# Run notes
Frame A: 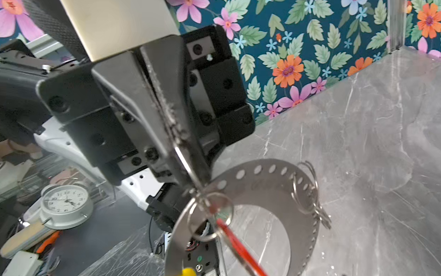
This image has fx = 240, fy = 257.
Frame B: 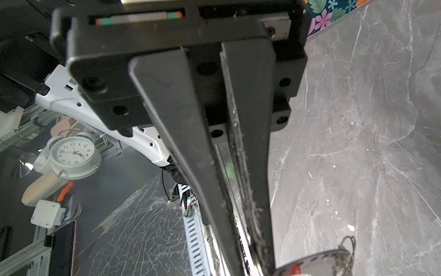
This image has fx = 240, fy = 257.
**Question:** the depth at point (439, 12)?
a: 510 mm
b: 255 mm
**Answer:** a

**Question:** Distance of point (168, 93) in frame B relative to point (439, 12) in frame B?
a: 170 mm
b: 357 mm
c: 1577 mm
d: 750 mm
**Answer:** d

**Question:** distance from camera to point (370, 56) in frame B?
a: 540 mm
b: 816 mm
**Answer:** a

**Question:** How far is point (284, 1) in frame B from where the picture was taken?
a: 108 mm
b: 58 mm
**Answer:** a

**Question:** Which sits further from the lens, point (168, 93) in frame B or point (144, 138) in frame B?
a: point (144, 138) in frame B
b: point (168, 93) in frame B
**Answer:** a

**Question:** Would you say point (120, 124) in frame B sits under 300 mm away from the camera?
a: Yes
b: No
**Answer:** a

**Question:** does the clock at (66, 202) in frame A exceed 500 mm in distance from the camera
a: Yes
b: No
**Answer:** a

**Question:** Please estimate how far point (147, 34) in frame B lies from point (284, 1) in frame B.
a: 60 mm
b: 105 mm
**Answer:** a

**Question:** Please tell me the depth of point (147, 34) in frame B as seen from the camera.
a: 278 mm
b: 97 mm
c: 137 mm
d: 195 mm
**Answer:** b

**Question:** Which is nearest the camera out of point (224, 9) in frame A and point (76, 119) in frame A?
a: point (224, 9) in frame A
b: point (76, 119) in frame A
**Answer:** b

